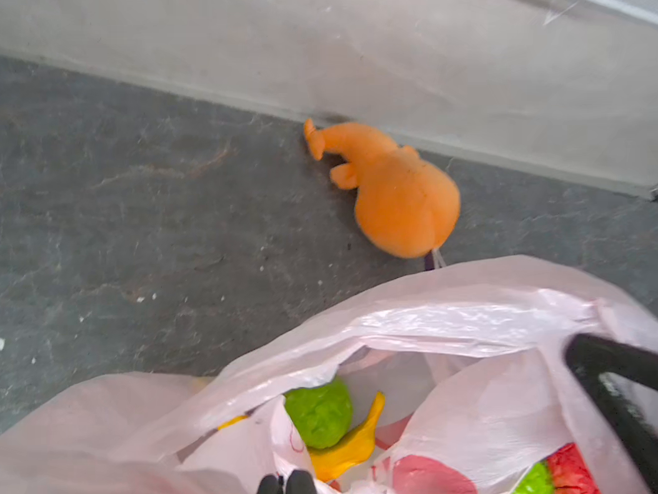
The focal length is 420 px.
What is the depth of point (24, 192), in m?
0.458
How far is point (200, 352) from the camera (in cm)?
44.0
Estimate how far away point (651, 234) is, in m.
0.690
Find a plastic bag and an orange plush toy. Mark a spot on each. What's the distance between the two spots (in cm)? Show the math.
Plastic bag: at (435, 327), depth: about 16.9 cm
Orange plush toy: at (402, 197), depth: about 47.4 cm
Gap across the image: about 11.5 cm
Depth gap = 47.4 - 16.9 = 30.5 cm
Distance = sqrt(gap across the image^2 + depth gap^2) = sqrt(11.5^2 + 30.5^2) = 32.6 cm
